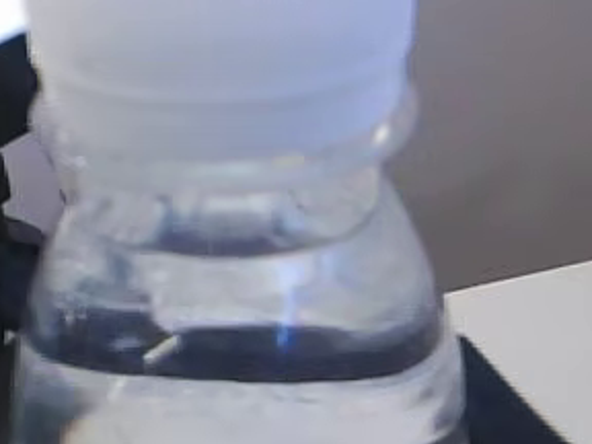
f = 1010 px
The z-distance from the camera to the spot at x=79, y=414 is 90 millimetres.
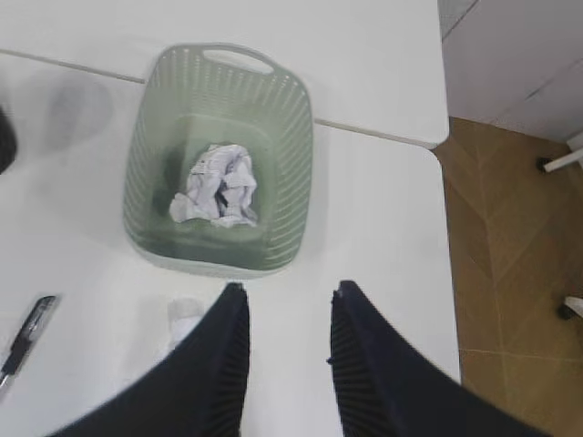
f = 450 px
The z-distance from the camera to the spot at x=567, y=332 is 1357 millimetres.
